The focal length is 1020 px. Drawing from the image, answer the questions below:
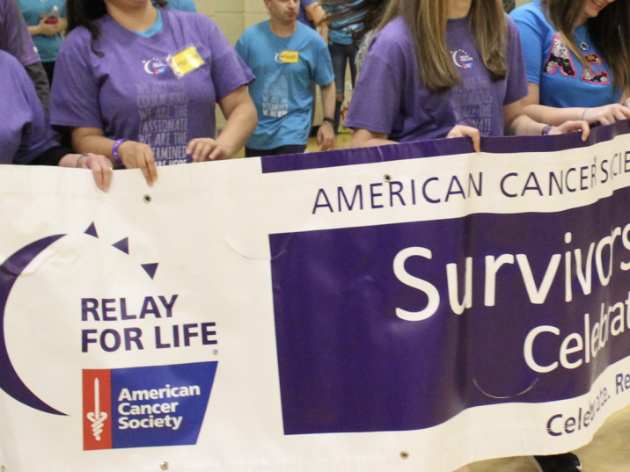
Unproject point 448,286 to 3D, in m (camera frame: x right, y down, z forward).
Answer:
(0.29, 0.11, 2.22)

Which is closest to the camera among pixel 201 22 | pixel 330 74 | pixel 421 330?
pixel 421 330

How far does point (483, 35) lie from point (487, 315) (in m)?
0.71

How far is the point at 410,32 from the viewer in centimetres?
242

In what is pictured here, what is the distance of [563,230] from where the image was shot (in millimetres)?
2364

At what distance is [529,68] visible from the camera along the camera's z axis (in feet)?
9.27

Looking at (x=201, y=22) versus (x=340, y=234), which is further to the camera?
(x=201, y=22)

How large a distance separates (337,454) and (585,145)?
0.94 meters

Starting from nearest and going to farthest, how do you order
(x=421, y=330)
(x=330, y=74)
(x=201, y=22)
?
1. (x=421, y=330)
2. (x=201, y=22)
3. (x=330, y=74)

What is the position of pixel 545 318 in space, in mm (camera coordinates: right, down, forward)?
(531, 190, 2349)

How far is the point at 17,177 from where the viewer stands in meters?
2.21

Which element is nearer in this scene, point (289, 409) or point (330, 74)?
point (289, 409)

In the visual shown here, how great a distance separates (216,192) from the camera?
7.31 ft

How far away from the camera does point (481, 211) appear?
89.1 inches

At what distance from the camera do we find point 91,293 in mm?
2236

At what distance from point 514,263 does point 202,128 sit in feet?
2.91

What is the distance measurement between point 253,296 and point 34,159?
71 centimetres

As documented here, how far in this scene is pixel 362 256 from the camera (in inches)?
87.1

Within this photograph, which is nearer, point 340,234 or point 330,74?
point 340,234

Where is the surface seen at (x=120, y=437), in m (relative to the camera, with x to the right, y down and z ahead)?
(-0.43, 0.44, 2.25)

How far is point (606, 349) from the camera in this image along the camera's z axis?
8.45 ft

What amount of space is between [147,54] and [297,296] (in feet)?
2.58

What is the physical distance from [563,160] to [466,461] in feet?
2.38
